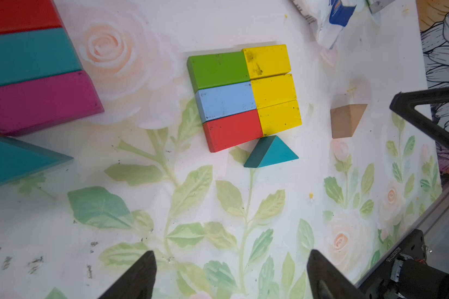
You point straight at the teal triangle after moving 0.04 m right and 0.00 m up.
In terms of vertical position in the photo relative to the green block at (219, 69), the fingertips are further down.
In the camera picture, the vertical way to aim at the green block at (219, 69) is up.
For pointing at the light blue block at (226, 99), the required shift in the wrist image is up.
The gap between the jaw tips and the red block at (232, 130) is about 0.12 m.
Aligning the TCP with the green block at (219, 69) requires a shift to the left.
